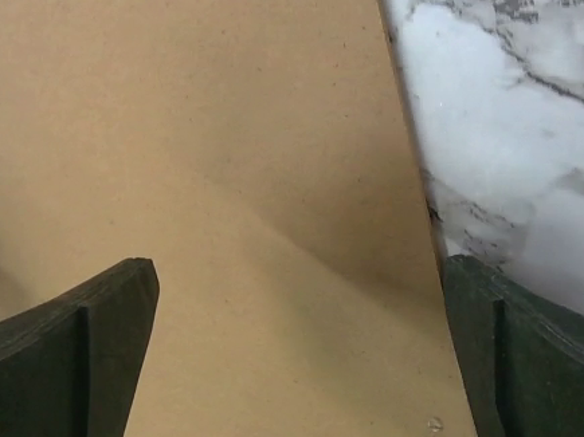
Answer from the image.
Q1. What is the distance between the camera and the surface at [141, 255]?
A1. Roughly 228 mm.

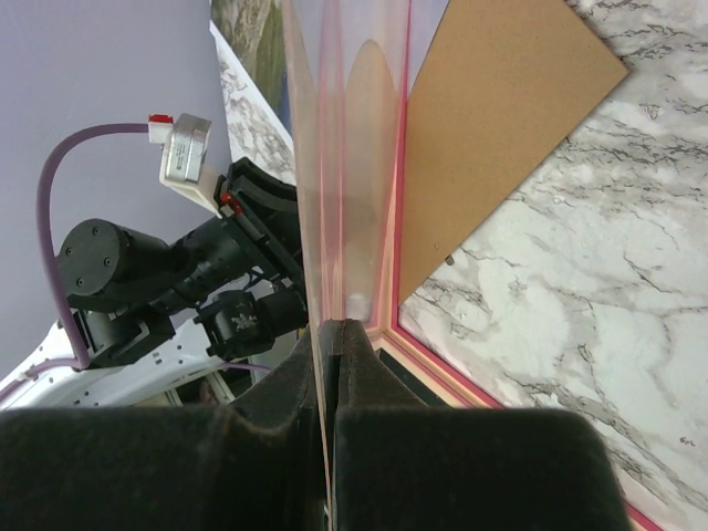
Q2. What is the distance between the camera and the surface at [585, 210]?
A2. Roughly 253 mm.

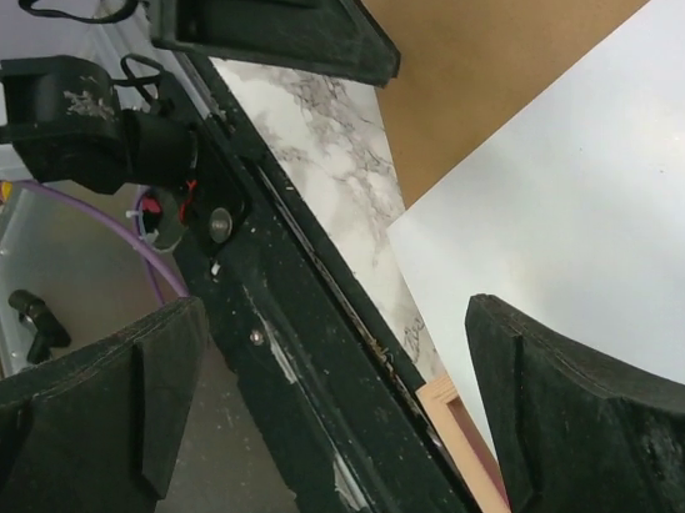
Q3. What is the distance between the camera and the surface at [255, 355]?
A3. Roughly 395 mm.

